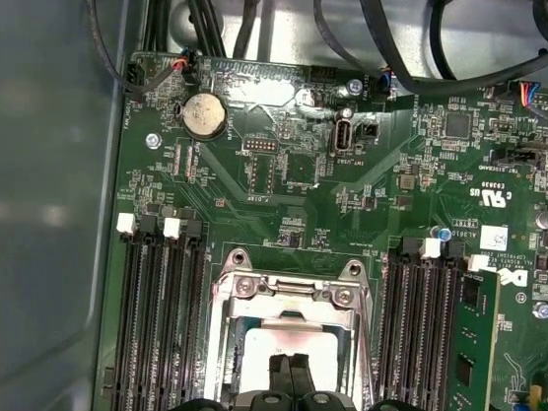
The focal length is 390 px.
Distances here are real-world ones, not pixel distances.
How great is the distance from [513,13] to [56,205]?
0.24 m

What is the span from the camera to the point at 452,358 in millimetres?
182

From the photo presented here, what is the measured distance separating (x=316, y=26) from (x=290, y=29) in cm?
1.4

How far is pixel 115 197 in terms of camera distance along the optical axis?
0.19 m

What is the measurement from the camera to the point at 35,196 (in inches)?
5.07

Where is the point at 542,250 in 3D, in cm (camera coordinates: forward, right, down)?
(19.2, 13.2, 2.2)

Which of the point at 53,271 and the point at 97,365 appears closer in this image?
the point at 53,271

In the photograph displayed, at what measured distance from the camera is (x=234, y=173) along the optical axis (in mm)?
190

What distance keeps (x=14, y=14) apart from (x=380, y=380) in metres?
0.20

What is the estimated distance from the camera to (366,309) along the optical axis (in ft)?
0.61

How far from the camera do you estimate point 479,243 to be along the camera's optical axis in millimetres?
191

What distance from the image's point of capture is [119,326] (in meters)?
0.18

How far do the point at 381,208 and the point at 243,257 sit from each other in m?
0.07

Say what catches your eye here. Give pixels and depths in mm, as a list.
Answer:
- cpu (253, 348): 177 mm

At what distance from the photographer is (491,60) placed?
0.683ft

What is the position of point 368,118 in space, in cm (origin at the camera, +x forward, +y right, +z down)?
(19.2, 4.6, -4.2)

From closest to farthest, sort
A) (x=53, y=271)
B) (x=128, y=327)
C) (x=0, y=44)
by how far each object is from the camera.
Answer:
(x=0, y=44)
(x=53, y=271)
(x=128, y=327)

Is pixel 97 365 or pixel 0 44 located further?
pixel 97 365
